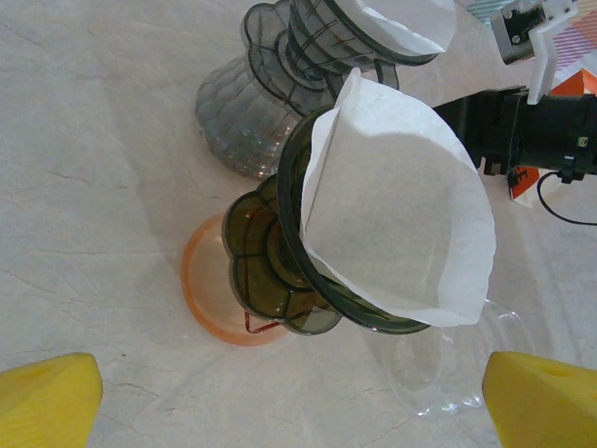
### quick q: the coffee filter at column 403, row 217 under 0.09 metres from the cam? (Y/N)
N

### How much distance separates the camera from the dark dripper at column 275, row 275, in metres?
0.214 metres

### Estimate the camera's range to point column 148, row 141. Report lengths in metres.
0.294 metres

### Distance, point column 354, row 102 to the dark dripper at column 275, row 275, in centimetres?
10.2 centimetres

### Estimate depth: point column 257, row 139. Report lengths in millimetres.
286 millimetres

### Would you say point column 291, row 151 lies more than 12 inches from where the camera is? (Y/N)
N

